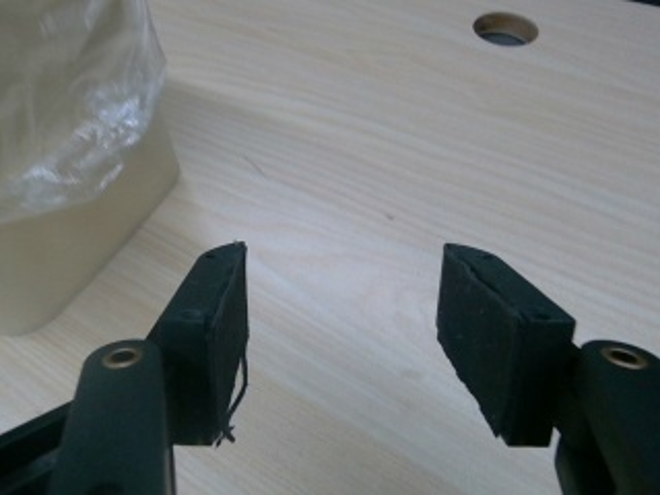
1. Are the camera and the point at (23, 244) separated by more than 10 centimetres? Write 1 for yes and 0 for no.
1
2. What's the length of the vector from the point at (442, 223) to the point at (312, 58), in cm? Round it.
17 centimetres
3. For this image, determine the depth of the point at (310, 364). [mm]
208 millimetres
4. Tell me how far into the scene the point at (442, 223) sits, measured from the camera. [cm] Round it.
25 centimetres
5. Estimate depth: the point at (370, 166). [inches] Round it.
11 inches
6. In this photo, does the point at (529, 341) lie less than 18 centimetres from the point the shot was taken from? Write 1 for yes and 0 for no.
1
